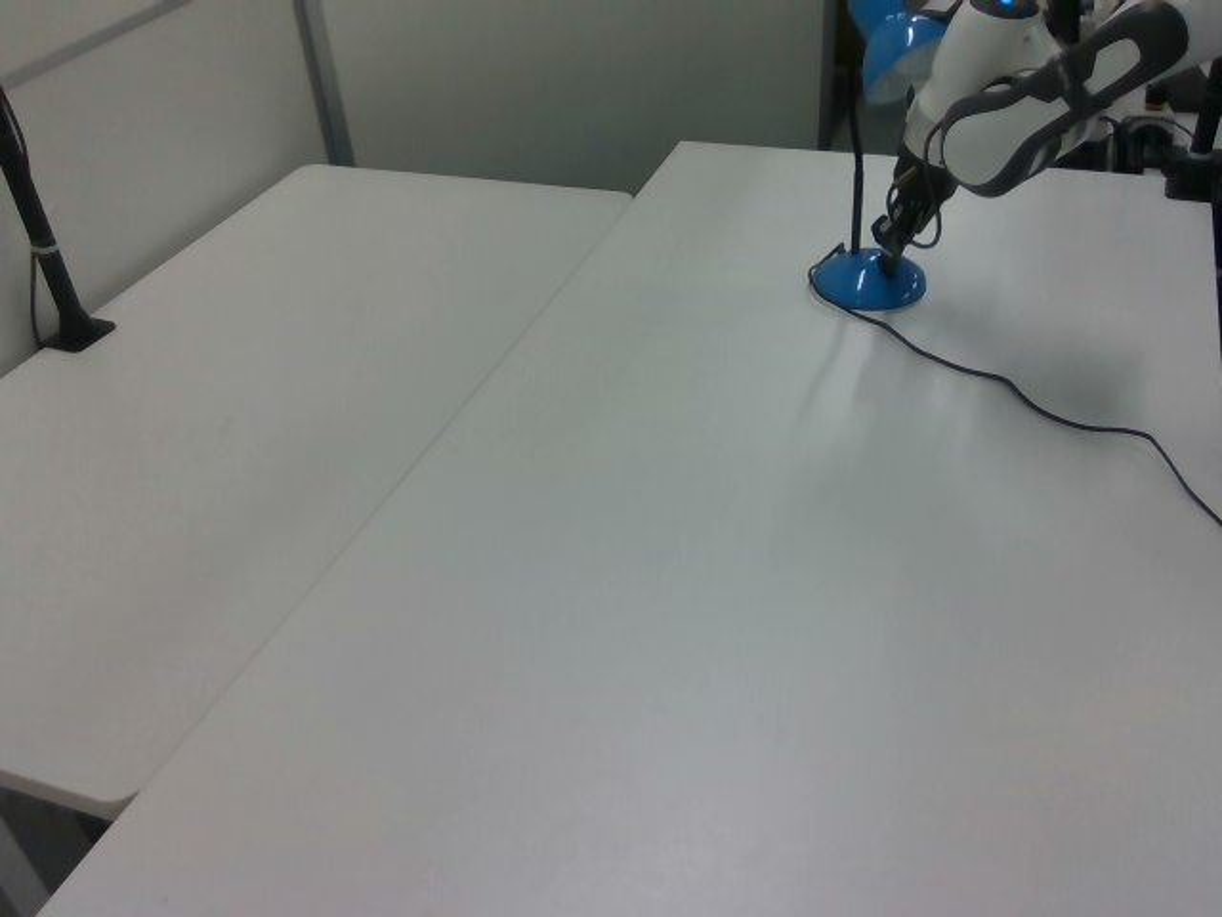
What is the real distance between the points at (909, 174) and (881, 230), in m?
0.071
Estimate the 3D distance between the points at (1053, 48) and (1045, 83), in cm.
12.6
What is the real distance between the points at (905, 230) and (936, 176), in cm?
10.0
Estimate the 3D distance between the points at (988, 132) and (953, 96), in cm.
12.5
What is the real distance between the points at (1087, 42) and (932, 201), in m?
0.314
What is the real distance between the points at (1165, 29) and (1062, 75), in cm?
9.2
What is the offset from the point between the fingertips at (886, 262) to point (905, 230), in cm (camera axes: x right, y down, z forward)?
0.7, -2.8, -6.5
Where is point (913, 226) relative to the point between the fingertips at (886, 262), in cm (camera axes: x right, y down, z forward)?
1.3, -2.9, -7.9
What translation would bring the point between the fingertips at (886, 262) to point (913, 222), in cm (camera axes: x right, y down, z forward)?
1.1, -3.3, -8.5
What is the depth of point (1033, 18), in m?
1.143
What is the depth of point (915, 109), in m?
1.263
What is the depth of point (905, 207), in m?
1.331
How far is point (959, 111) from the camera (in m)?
1.128
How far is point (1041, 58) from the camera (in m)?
1.146
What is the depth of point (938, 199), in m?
1.316
